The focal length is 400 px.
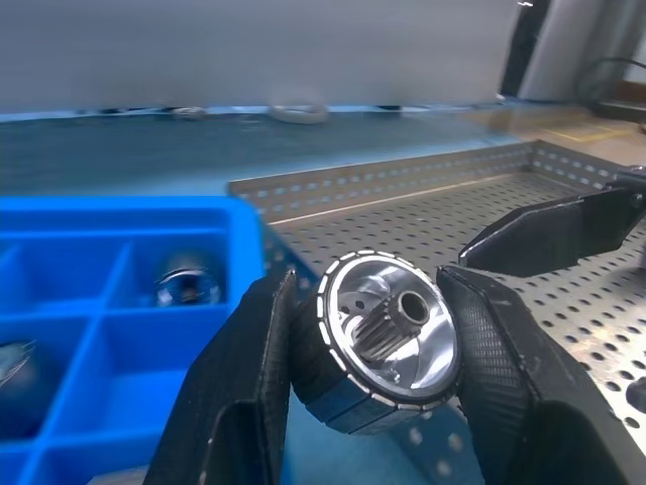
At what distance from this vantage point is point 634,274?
0.30 meters

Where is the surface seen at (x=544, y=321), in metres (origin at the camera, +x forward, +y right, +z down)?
(0.241, 0.136, 0.048)

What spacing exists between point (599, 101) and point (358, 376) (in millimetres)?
1115

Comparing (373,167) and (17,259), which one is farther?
(373,167)

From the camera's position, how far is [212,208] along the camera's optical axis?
0.711ft

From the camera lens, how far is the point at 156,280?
0.20m

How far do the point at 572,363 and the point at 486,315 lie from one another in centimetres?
1.6

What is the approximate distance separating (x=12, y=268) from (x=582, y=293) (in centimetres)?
33.4

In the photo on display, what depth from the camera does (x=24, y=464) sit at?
109 mm

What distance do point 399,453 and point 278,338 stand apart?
0.12m

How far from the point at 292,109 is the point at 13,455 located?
565 mm

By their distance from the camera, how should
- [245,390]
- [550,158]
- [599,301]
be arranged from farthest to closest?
1. [550,158]
2. [599,301]
3. [245,390]

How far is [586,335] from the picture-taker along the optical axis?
231 mm

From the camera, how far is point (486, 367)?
70 millimetres

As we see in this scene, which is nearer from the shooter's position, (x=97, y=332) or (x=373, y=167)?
(x=97, y=332)

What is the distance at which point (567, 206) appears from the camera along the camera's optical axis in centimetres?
15.2

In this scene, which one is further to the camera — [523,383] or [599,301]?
[599,301]

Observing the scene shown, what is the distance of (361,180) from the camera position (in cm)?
35.9

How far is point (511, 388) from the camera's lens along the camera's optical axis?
62 millimetres

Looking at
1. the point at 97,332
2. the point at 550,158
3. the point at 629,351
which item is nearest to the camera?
the point at 97,332

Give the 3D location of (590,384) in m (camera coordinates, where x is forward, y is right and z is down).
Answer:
(0.060, 0.041, 0.022)

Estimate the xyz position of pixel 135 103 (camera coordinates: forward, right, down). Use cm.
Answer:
(51.9, -25.1, -18.8)

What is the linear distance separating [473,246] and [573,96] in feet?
3.40
